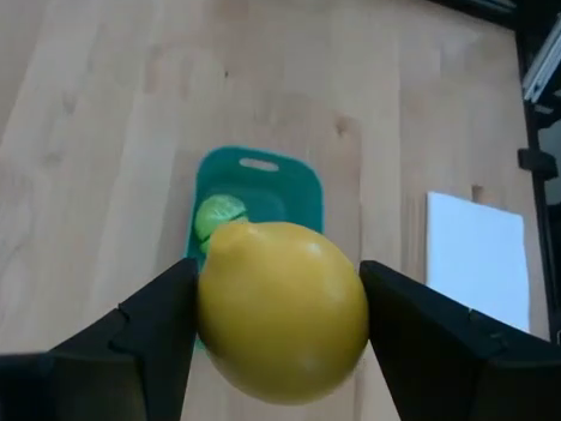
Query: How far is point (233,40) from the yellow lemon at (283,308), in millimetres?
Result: 384 mm
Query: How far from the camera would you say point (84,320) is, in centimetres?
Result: 28.7 cm
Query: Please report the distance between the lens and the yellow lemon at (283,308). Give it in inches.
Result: 3.2 in
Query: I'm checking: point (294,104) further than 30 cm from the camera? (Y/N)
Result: Y
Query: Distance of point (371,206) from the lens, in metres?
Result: 0.404 m
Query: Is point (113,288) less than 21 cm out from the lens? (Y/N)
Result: N
